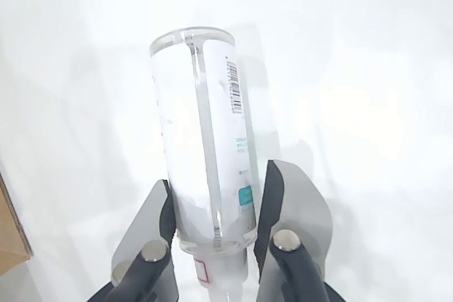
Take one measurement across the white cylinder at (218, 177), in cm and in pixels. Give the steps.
True size: about 3.3 cm
Edges: (170, 184), (250, 173)
Size in the image = sqrt((250 - 170)^2 + (184 - 173)^2) = 81 px
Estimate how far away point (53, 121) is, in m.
0.192
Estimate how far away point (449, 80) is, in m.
0.112
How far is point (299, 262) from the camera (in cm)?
7.9
